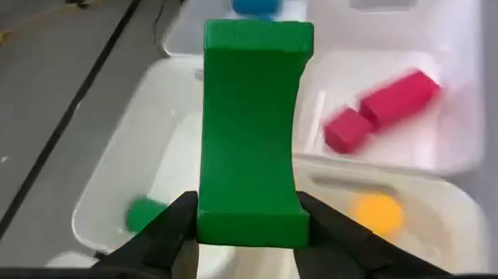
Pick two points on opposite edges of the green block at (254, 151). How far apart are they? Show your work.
Real size ≈ 6.2 cm
Edge pixels: (252, 246), (258, 19)
Apparent size = √((258 - 252)² + (246 - 19)²) = 227 px
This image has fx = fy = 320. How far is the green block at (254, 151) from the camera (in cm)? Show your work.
Distance from the camera = focal length × real size / apparent size = 320 × 6.2 / 227 = 8.7 cm
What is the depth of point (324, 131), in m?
0.295
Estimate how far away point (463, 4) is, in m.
0.266
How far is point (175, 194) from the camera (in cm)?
34.0
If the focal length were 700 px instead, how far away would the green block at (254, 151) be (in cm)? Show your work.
Distance from the camera = focal length × real size / apparent size = 700 × 6.2 / 227 = 19.1 cm
